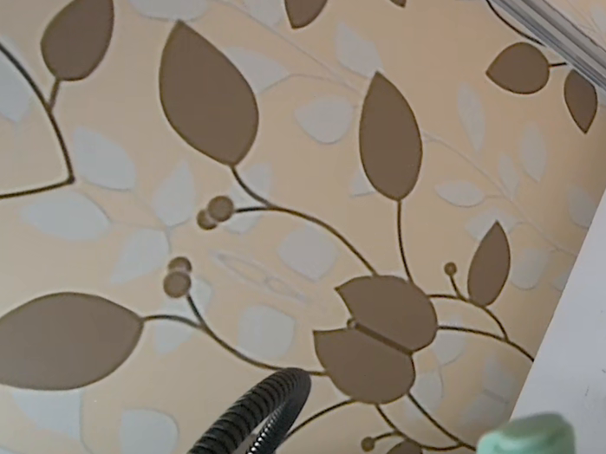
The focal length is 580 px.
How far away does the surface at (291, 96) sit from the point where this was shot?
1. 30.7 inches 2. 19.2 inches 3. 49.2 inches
1
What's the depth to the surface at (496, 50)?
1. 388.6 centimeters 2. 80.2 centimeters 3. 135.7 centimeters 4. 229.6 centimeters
2
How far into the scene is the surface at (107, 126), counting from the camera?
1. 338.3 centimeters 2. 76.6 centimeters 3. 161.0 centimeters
2
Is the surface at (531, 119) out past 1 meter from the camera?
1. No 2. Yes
1
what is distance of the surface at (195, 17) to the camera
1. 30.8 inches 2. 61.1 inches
1
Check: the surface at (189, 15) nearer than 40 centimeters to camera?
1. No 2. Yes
1
